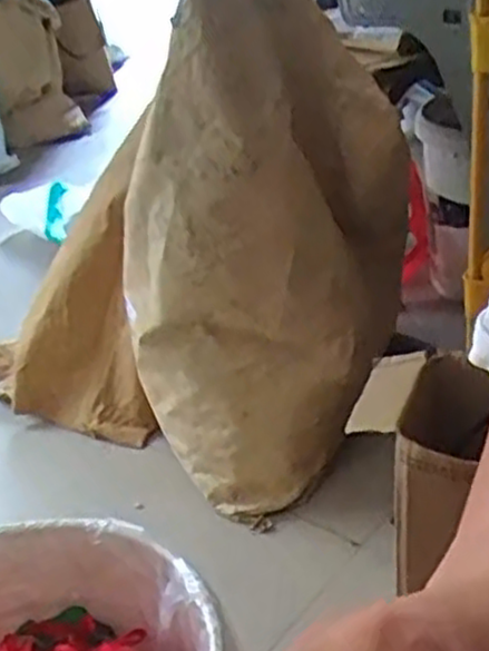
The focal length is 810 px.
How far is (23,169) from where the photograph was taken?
2509 millimetres

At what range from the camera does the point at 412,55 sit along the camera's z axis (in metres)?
1.20

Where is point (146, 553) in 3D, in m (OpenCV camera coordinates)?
(-0.072, 0.169, 0.604)

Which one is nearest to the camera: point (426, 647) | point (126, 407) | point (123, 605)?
point (426, 647)

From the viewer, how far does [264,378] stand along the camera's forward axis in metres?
1.08

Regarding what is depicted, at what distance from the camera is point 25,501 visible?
1153mm

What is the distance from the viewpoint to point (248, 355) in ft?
3.51

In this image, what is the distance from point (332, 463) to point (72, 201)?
3.412 feet

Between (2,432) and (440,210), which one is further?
(440,210)

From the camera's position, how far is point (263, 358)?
1074mm

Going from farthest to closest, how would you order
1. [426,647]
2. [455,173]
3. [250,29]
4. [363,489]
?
[455,173], [363,489], [250,29], [426,647]

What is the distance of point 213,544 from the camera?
1.07m

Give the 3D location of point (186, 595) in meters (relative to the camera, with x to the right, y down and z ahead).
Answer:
(-0.039, 0.184, 0.552)

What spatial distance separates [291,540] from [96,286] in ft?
1.77

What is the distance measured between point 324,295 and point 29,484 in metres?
0.51

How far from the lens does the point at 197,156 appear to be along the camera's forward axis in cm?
98.8

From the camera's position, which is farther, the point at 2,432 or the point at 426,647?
the point at 2,432

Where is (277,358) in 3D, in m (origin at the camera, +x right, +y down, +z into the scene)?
(0.045, 0.045, 1.078)

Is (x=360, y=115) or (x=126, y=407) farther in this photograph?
(x=126, y=407)

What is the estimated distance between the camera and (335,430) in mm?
1095

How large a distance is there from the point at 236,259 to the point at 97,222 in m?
0.42

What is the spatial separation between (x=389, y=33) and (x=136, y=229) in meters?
0.48

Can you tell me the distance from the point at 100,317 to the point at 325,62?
0.56 metres
